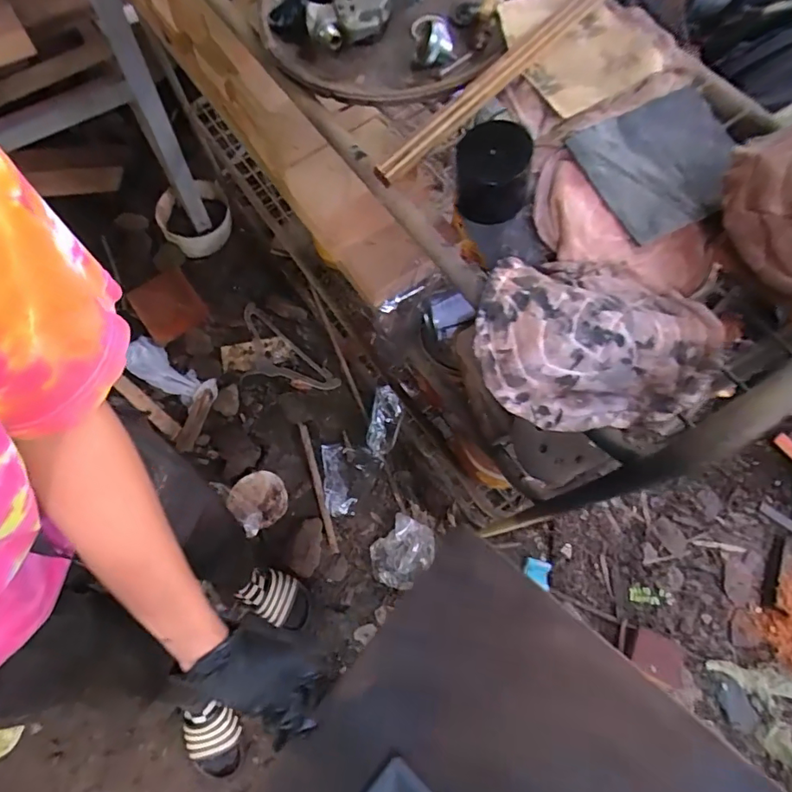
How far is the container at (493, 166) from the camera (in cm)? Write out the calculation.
Opposite edges: (492, 119), (492, 225)
Physical span ≈ 9.2 cm
Apparent span = 225 − 119 = 106 px
Focal length ≈ 500 px
Depth = focal length × physical span ÷ apparent span = 500 × 9.2 ÷ 106 = 43.4 cm
